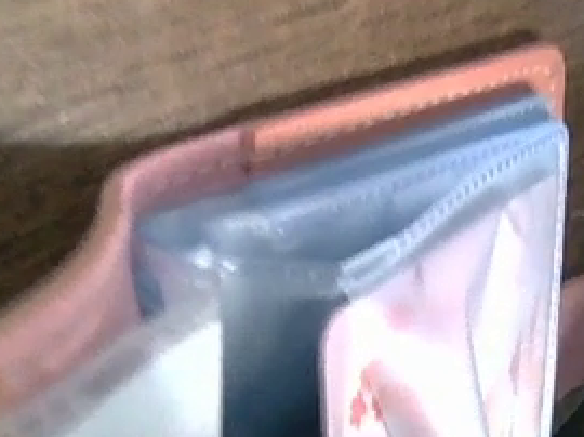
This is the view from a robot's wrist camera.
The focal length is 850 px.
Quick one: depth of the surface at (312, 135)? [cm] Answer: 8.6
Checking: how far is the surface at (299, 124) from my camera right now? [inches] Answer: 3.3
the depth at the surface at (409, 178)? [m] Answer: 0.089
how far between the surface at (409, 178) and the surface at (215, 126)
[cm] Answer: 2.2
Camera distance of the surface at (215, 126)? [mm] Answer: 79
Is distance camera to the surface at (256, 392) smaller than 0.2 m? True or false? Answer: true
